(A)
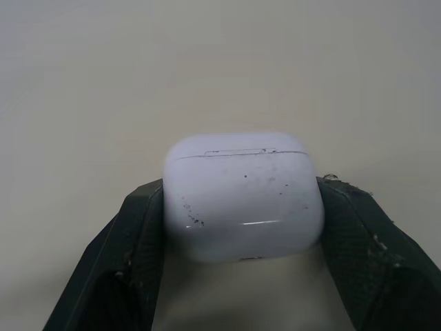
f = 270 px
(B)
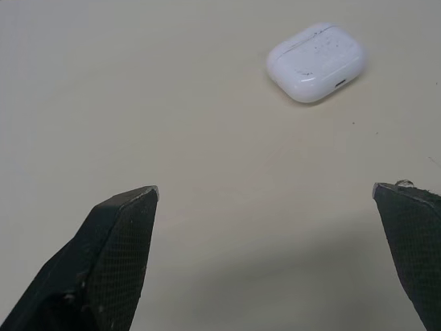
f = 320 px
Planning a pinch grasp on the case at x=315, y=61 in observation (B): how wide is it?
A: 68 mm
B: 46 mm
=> B
